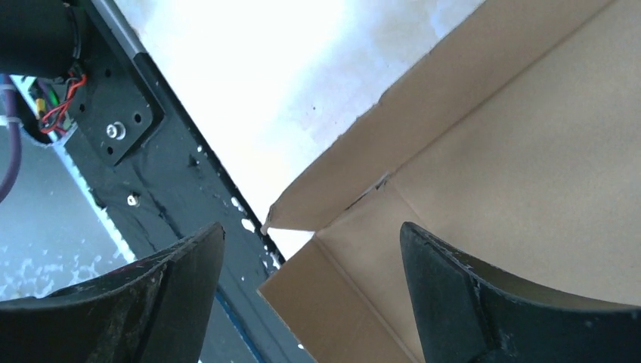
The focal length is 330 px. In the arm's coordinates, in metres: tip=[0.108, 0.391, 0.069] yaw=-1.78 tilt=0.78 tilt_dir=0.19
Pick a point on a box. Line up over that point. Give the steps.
Box: at (490, 154)
Where the gripper would land: (338, 208)
Offset right in the image ≈ 0.078 m
Offset up in the image ≈ 0.033 m
Image right, in the arm's axes = (cos(yaw), sin(yaw)) = (cos(-1.78), sin(-1.78)) = (-0.208, -0.978)
Image up, in the arm's axes = (-sin(yaw), cos(yaw)) = (0.978, -0.208)
Move = offset right × image right + offset up × image up = 0.078 × (-0.208, -0.978) + 0.033 × (0.978, -0.208) = (0.016, -0.083) m
New position = tip + move = (0.108, 0.391) + (0.016, -0.083) = (0.124, 0.308) m
Length of the move = √(0.016² + (-0.083)²) = 0.085 m
Lined up to begin with (within 0.02 m)? 0.085 ≥ 0.02, so no
